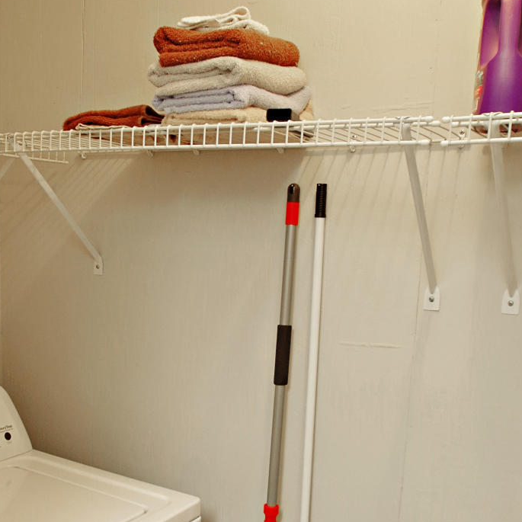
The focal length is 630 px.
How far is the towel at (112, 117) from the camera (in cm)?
132.9
